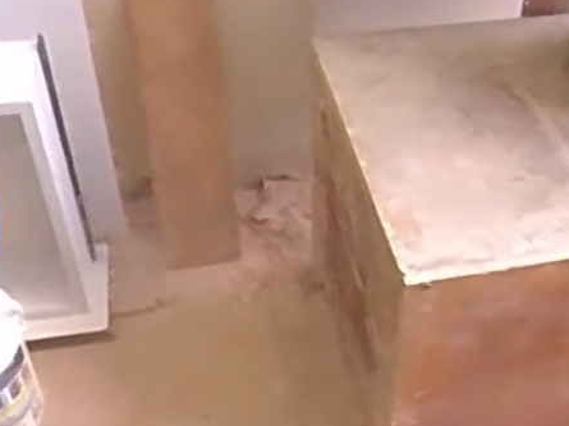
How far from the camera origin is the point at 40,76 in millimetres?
1291

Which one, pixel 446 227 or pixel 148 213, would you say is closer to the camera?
pixel 446 227

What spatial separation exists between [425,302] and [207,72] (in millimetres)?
701

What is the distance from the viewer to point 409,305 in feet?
2.93

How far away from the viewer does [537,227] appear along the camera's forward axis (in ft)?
3.06

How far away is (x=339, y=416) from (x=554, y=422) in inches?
12.99

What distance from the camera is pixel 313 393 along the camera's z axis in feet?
4.28

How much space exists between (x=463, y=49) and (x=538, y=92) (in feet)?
0.48

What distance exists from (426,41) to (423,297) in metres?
0.47

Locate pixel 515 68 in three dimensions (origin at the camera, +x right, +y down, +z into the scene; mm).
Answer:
(323, -203, 1149)

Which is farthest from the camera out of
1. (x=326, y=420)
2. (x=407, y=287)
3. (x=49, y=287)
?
(x=49, y=287)

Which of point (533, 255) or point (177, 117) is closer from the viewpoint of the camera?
point (533, 255)

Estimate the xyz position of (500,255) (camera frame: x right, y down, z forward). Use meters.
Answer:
(0.235, 0.046, 0.893)

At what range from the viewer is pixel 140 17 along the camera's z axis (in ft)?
4.74

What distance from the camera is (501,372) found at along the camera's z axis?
3.266 ft

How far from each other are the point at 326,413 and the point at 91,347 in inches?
16.69

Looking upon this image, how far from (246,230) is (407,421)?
2.218ft

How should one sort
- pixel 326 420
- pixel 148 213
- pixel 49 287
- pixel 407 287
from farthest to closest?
pixel 148 213, pixel 49 287, pixel 326 420, pixel 407 287

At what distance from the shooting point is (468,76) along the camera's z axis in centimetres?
116.3

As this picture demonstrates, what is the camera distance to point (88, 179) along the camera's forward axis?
1462mm

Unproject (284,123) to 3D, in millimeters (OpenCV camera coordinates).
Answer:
(1, -160, 1518)

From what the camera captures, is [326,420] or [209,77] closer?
[326,420]

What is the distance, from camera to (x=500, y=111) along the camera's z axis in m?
1.09
